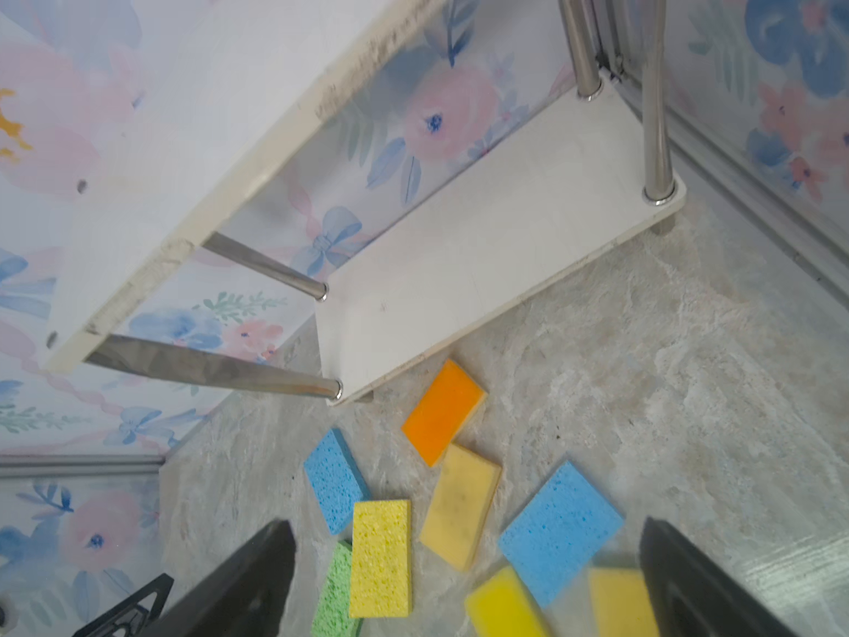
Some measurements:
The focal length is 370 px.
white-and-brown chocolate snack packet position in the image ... Not in the image.
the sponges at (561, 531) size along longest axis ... 12.0 cm.
